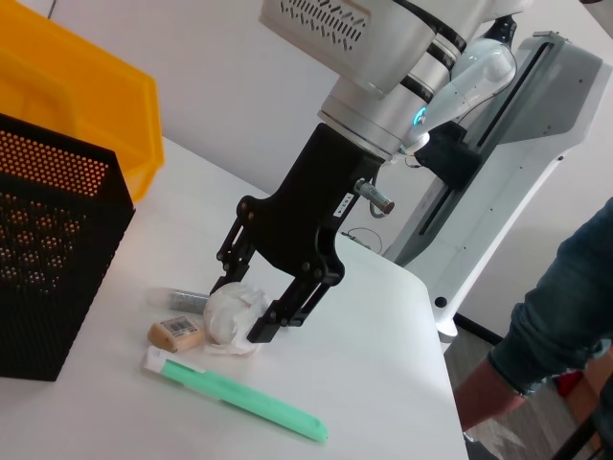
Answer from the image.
Q1. Estimate depth: the robot stand at pixel x=536, y=144. Round it.
A1. 1.90 meters.

Q2. how far away is the point at x=404, y=243 from the camera in this shot
Round it.
A2. 2.16 meters.

Q3. Which object lies further away from the lens, the paper ball at pixel x=233, y=311 or the point at x=421, y=291?
A3. The point at x=421, y=291.

Q4. Quick one: the point at x=462, y=392 or the point at x=392, y=106, which is farther out from the camera?
A4. The point at x=462, y=392.

